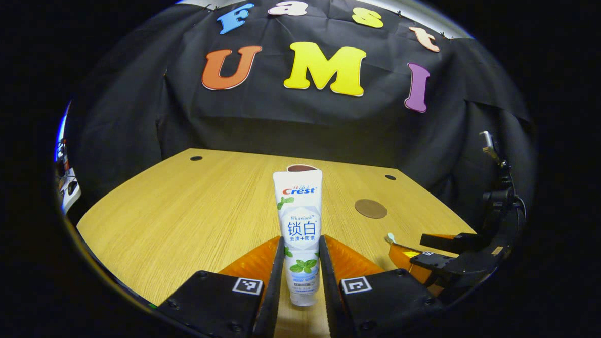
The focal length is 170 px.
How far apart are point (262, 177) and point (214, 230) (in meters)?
0.246

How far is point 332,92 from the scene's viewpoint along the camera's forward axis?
0.605 meters

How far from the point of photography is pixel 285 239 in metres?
0.124

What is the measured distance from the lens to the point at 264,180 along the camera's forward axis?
44.6cm

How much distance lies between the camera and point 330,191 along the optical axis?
1.393ft

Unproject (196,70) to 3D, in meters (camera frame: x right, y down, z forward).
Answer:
(-0.497, -0.536, 0.509)

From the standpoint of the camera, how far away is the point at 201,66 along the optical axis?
0.509 metres

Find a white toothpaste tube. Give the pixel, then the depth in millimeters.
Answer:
(298,204), 122 millimeters

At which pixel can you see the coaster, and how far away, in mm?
(371, 208), 353 mm

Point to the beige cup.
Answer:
(302, 167)

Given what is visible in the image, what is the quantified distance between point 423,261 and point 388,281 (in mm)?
122

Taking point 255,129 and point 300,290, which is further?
point 255,129

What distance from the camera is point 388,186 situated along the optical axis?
496 mm

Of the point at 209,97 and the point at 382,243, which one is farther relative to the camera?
the point at 209,97

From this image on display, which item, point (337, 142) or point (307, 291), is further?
point (337, 142)

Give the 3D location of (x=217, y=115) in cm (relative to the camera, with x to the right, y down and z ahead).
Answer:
(-37.1, -27.5, 62.2)

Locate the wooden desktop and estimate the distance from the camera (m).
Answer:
[183,214], 0.249 m

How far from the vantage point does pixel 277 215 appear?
311mm

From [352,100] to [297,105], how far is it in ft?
0.791

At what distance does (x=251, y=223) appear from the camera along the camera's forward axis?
0.903ft

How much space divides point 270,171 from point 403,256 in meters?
0.449
